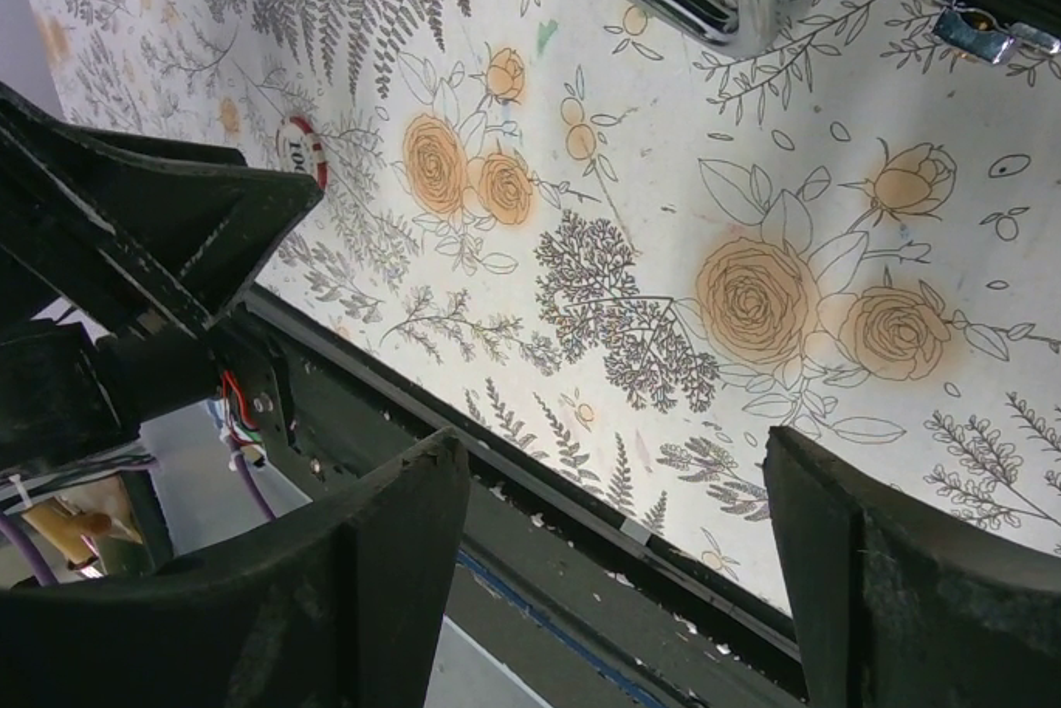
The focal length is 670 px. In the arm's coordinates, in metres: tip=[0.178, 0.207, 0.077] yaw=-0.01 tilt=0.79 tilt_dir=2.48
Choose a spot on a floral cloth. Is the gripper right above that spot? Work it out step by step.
Floral cloth: at (885, 245)
Spot straight below the gripper: (770, 335)
Offset right in the picture ≈ 0.030 m
Offset up in the picture ≈ 0.032 m
Picture right, in the arm's axes = (cos(yaw), sin(yaw)) = (cos(-0.01), sin(-0.01)) = (1.000, -0.010)
Picture up, in the arm's axes = (-sin(yaw), cos(yaw)) = (0.010, 1.000)
Move = offset right × picture right + offset up × picture up = 0.030 × (1.000, -0.010) + 0.032 × (0.010, 1.000) = (0.030, 0.032) m
Target = tip + move = (0.178, 0.207) + (0.030, 0.032) = (0.208, 0.239) m
Length of the move = √(0.030² + 0.032²) = 0.044 m
Lined up (within 0.02 m)? 0.044 ≥ 0.02, so no
